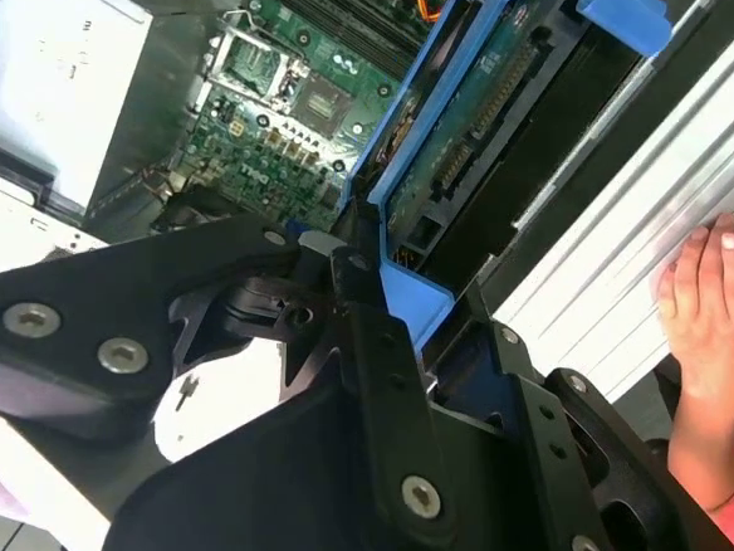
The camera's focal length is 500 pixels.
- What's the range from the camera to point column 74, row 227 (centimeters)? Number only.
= 31.6
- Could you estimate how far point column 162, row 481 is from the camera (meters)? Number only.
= 0.058
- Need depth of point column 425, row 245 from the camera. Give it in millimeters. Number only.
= 127
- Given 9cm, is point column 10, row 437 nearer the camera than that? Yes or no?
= yes
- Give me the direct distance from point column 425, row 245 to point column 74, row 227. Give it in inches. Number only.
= 10.9
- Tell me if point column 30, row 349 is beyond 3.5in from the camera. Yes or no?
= no
